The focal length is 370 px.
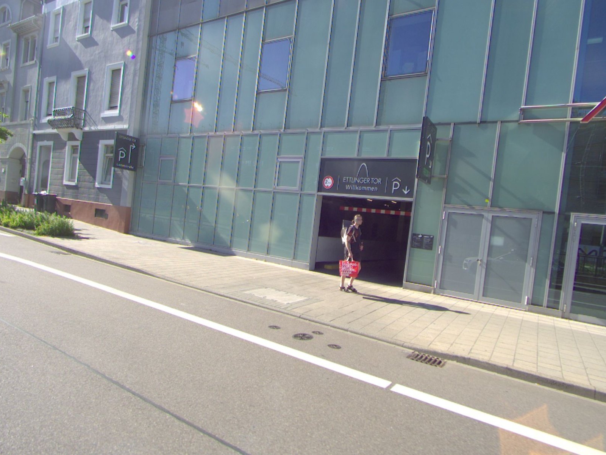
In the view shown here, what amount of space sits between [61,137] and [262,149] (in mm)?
14110

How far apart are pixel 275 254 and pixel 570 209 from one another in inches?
347

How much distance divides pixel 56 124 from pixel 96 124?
421 centimetres

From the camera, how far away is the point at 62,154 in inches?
855

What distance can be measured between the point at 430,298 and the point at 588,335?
3.44 meters

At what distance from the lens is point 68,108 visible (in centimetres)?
2148

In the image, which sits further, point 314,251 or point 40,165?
point 40,165

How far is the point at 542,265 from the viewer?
898 cm

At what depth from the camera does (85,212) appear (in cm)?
2005

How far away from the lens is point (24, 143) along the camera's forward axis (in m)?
24.4

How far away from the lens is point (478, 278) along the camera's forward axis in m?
9.73

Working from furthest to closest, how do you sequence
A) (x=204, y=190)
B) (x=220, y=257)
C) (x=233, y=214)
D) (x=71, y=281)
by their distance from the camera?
(x=204, y=190), (x=233, y=214), (x=220, y=257), (x=71, y=281)

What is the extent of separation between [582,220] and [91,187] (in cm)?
2094

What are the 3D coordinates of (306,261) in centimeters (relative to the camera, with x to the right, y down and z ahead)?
(14, 112, 1268)

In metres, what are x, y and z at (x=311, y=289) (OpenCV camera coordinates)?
(0.21, 1.53, 9.49)

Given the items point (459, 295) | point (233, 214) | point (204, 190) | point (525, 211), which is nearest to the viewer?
point (525, 211)

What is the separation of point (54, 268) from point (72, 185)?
14.3 metres

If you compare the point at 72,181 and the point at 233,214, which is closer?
the point at 233,214

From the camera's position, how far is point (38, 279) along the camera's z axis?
723cm

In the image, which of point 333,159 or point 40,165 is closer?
point 333,159

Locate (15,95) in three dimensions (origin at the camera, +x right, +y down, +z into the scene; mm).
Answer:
(-19277, -8514, 25885)

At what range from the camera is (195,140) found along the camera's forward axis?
16026 millimetres

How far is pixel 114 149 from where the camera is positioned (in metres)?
18.9
